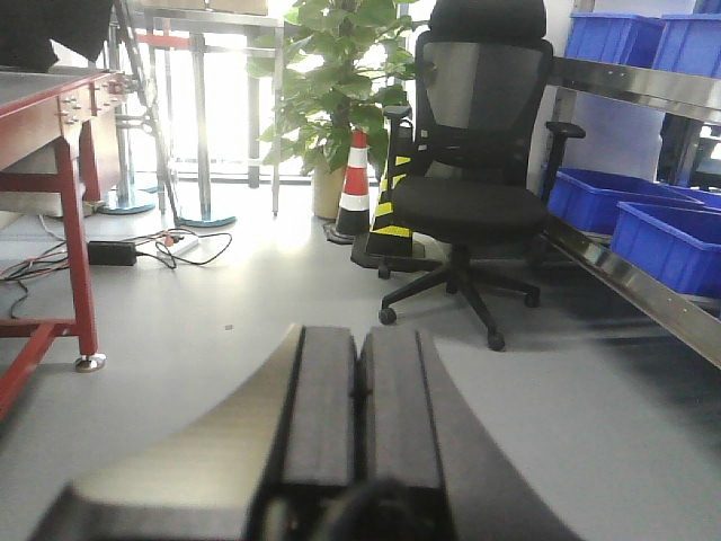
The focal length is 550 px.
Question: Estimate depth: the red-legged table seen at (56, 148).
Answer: Maybe 1.35 m.

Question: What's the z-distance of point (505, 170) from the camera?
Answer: Approximately 2.03 m.

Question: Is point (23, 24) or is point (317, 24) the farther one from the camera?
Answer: Point (317, 24) is more distant.

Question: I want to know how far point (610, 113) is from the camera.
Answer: Approximately 2.28 m.

